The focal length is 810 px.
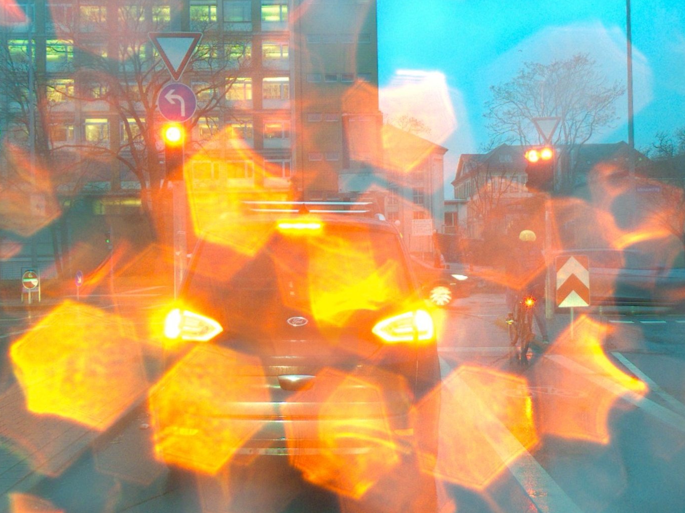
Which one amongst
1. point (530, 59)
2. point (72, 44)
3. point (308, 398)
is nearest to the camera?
point (308, 398)

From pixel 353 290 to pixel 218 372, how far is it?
90 centimetres

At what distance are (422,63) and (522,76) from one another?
6.27 ft

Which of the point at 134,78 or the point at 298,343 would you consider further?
the point at 134,78

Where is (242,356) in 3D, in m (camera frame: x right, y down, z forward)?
(-0.57, 0.55, 4.69)

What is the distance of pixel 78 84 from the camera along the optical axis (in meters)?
12.2

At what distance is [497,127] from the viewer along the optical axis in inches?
612

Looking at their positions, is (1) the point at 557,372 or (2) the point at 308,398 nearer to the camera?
(2) the point at 308,398

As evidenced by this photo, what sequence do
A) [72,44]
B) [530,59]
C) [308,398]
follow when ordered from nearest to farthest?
[308,398], [72,44], [530,59]

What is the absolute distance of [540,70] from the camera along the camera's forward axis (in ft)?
40.9

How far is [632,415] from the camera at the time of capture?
12.0 meters

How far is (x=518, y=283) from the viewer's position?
40.5 ft

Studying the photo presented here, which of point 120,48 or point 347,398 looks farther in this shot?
point 120,48

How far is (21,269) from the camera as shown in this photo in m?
28.5

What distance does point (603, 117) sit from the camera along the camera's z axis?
12164 millimetres

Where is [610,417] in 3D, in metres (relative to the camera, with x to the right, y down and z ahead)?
(3.99, 2.29, 12.03)

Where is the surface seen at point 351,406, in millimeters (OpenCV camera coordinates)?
(53, 823, 4663)

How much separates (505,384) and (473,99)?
5746mm

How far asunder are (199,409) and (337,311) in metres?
0.95

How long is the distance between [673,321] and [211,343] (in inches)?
366

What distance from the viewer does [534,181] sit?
40.9 feet

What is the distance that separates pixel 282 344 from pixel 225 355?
328 mm

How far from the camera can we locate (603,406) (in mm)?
12114
